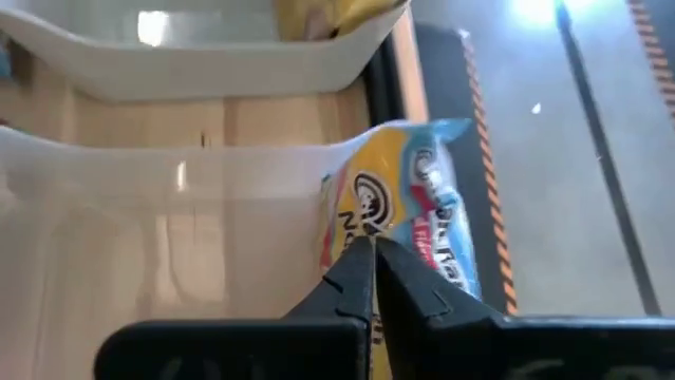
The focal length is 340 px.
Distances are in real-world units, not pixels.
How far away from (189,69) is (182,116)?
4.2cm

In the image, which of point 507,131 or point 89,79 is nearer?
point 89,79

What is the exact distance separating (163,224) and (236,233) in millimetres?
41

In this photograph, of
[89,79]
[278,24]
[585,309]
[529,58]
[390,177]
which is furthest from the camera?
[529,58]

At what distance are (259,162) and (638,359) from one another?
0.202m

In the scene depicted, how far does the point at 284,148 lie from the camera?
223mm

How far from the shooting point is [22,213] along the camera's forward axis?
18.3cm

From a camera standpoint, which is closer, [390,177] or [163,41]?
[390,177]

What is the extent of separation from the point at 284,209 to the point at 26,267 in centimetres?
13.4

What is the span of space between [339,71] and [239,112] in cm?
7.0

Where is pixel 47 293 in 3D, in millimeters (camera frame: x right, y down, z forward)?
(-148, 53, 175)

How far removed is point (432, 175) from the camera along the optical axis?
4.64 inches

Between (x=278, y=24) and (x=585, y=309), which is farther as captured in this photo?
(x=585, y=309)

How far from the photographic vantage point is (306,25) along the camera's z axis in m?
0.200

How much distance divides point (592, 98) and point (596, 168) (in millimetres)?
340

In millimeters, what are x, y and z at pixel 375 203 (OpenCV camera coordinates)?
(14, 5, 123)

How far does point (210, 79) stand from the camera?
0.196m

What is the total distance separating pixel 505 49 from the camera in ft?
4.781

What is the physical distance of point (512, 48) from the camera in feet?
4.817

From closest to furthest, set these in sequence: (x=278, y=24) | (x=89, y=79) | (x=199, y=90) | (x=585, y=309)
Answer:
(x=89, y=79) → (x=199, y=90) → (x=278, y=24) → (x=585, y=309)

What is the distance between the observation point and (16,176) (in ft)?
0.614

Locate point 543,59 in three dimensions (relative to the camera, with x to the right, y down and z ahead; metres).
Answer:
(0.909, -0.575, 1.488)

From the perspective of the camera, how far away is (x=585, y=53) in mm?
1558
